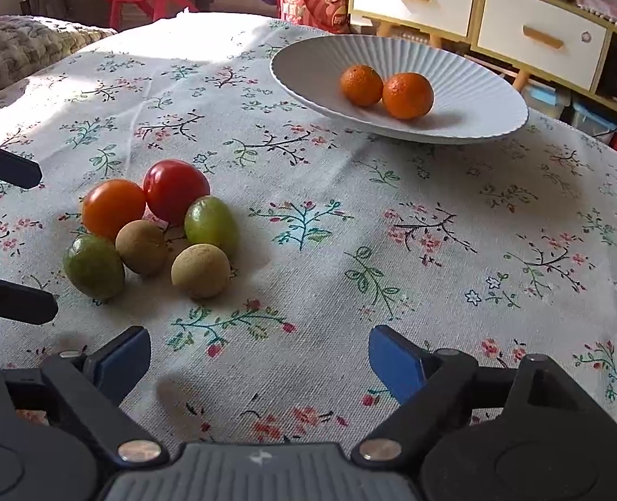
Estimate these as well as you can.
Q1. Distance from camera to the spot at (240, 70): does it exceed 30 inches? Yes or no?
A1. No

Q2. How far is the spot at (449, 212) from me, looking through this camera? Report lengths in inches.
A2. 9.7 inches

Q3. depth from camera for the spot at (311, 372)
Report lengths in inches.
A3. 6.4 inches

